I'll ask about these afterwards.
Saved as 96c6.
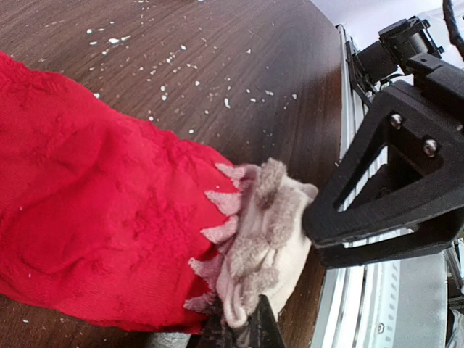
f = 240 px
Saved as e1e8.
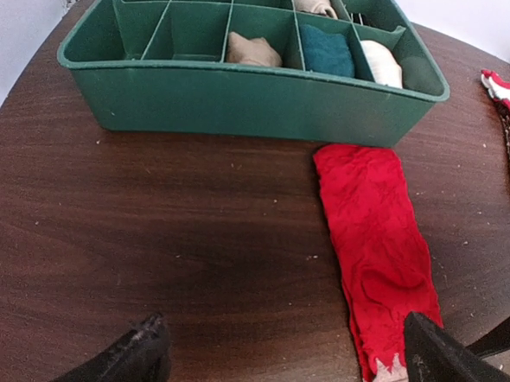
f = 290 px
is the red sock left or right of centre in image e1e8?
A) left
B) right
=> B
